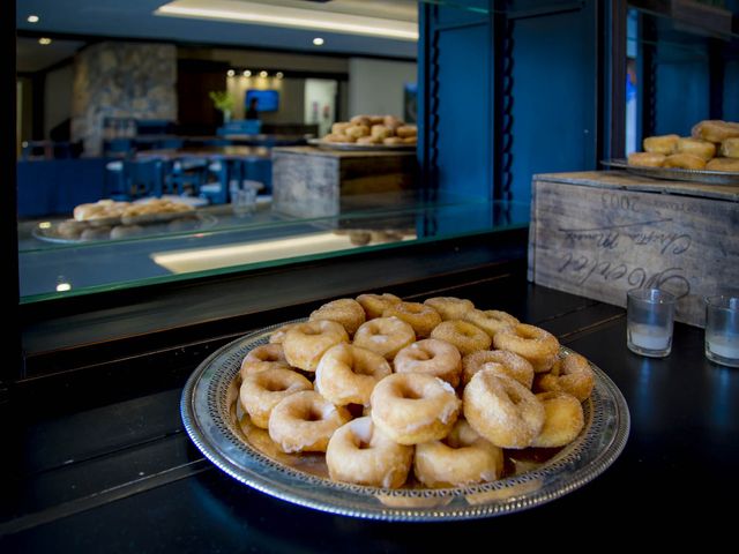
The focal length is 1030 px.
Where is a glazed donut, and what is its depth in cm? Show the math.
Location: (413, 407)
Endpoints: (370, 402), (458, 411)
Apparent span = √((458 - 370)² + (411 - 402)²) = 88 px
Real span ≈ 7.0 cm
Distance from the camera = focal length × real span / apparent span = 1030 × 7.0 / 88 = 81.9 cm
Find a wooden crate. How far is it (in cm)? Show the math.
Location: (633, 237)
Endpoints: (531, 225), (737, 251)
Apparent span = √((737 - 531)² + (251 - 225)²) = 208 px
Real span ≈ 27.6 cm
Distance from the camera = focal length × real span / apparent span = 1030 × 27.6 / 208 = 136.7 cm
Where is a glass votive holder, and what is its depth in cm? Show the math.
Location: (649, 321)
Endpoints: (649, 289), (650, 357)
Apparent span = √((650 - 649)² + (357 - 289)²) = 68 px
Real span ≈ 7.8 cm
Distance from the camera = focal length × real span / apparent span = 1030 × 7.8 / 68 = 118.1 cm
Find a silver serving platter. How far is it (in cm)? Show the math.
Location: (374, 502)
Endpoints: (191, 436), (603, 471)
Apparent span = √((603 - 191)² + (471 - 436)²) = 413 px
Real span ≈ 33.5 cm
Distance from the camera = focal length × real span / apparent span = 1030 × 33.5 / 413 = 83.5 cm
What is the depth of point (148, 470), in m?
0.89
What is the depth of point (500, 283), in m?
1.51
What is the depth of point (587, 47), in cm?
173.7
